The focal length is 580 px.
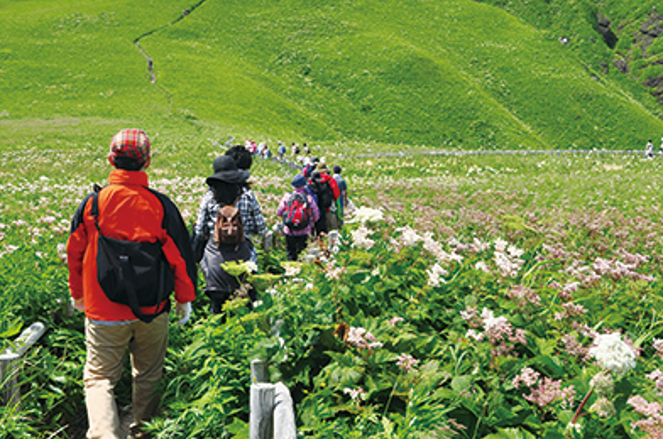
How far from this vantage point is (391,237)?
25.6 feet

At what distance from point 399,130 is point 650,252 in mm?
52765

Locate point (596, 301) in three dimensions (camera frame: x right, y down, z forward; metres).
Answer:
(2.81, 0.87, 5.92)

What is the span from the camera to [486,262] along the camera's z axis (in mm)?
6695

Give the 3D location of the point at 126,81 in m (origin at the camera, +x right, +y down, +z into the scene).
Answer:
(-19.50, -13.33, 56.95)

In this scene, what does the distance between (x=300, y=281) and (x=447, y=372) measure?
7.32ft

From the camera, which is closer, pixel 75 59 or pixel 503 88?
pixel 75 59

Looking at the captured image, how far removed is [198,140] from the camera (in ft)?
129

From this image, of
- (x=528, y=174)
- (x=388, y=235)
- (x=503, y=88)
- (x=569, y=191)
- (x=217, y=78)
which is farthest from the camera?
(x=503, y=88)

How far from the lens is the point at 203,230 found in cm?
781

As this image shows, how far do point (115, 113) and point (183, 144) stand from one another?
44.8 ft

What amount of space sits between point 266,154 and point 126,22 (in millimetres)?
50949

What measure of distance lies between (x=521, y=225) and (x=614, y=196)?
14493mm

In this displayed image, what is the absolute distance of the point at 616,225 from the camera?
12.4 m

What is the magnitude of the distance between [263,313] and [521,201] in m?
13.7

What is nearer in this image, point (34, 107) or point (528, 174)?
point (528, 174)

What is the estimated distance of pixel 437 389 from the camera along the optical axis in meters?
4.59

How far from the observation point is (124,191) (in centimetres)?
563

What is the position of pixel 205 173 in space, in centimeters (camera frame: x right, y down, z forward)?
(-540, -208, 2576)

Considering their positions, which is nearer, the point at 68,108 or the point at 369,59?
the point at 68,108

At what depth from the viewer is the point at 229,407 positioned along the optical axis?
576cm

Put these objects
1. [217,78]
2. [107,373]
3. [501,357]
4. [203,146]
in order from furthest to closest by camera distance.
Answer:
[217,78] > [203,146] > [107,373] > [501,357]

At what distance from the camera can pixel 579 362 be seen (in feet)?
16.0
